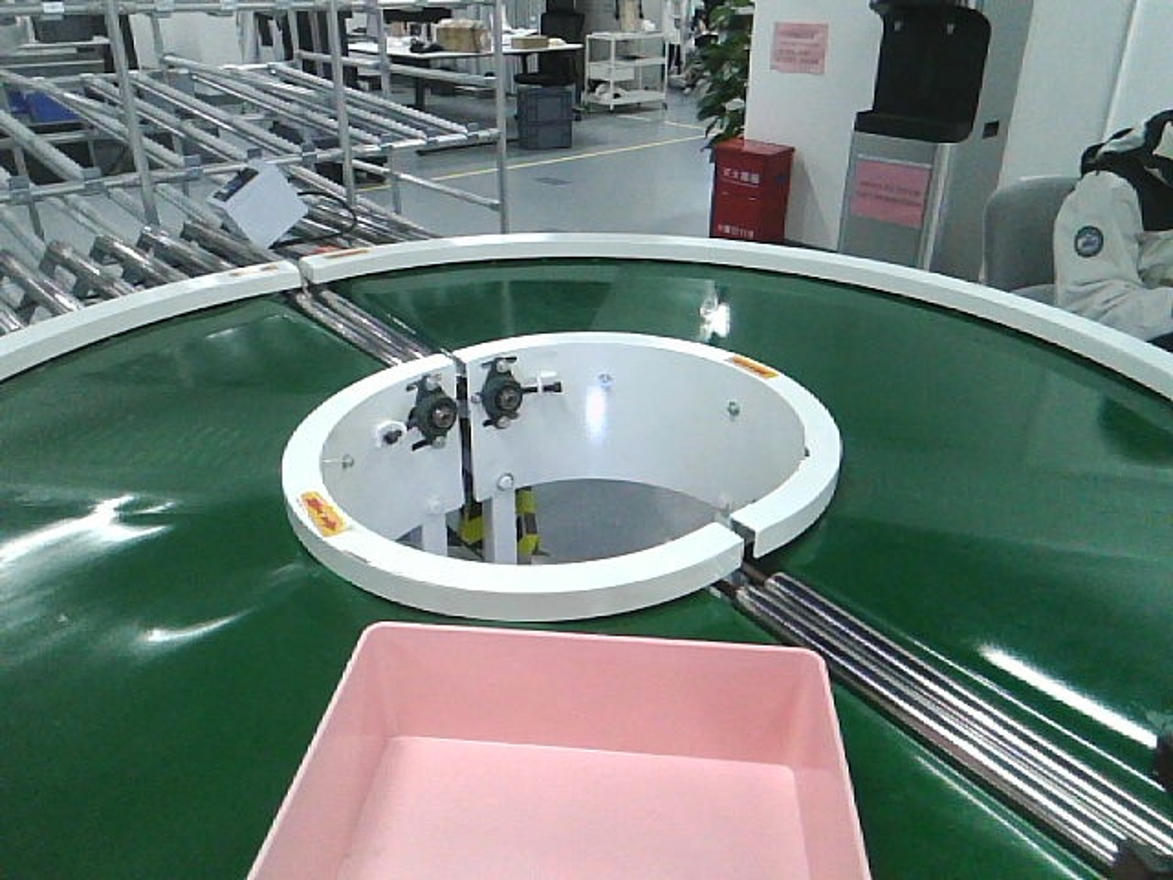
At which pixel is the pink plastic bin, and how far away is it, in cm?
(427, 730), 67.8 cm
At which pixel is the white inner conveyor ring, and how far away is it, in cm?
(515, 475), 136.1 cm
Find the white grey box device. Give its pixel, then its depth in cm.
(261, 200), 199.1 cm
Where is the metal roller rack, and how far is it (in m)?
(145, 145), 2.183 m
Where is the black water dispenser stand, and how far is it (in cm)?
(920, 169), 328.3 cm
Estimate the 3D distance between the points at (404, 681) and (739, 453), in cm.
69.8
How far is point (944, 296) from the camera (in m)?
1.538
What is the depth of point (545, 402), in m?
1.328
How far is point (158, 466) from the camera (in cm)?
105.9
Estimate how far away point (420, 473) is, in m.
1.244
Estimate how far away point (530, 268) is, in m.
1.778
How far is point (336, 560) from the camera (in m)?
0.851
